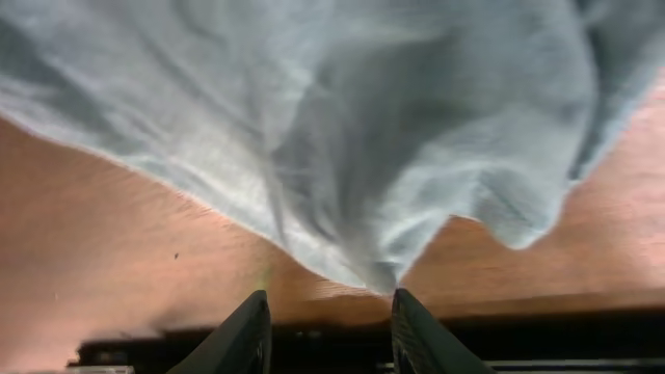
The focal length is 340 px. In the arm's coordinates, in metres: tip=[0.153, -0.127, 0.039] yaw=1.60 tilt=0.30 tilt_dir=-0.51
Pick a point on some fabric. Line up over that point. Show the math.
Fabric: at (354, 119)
Going straight down, the gripper lands at: (350, 204)
Gap right in the image ≈ -0.001 m
Gap up in the image ≈ 0.031 m
Image right, in the arm's axes = (cos(yaw), sin(yaw)) = (cos(1.60), sin(1.60)) = (-0.029, 1.000)
Image up, in the arm's axes = (-sin(yaw), cos(yaw)) = (-1.000, -0.029)
Move = gap right × image right + gap up × image up = -0.001 × (-0.029, 1.000) + 0.031 × (-1.000, -0.029) = (-0.031, -0.002) m
Target = tip + move = (0.153, -0.127) + (-0.031, -0.002) = (0.122, -0.129) m
Length of the move = √((-0.031)² + (-0.002)²) = 0.031 m
Lined up to begin with (within 0.02 m)? 0.031 ≥ 0.02, so no
